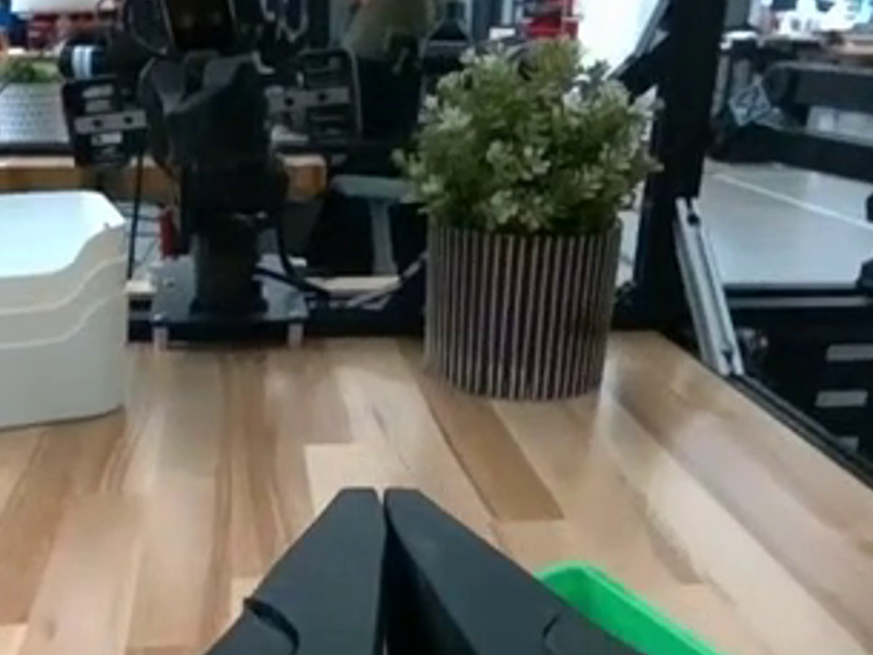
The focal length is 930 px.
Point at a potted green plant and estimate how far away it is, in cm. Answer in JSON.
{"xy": [528, 164], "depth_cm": 58.7}
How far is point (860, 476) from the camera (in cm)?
54.2
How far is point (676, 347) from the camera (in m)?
0.758
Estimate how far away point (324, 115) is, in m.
0.610
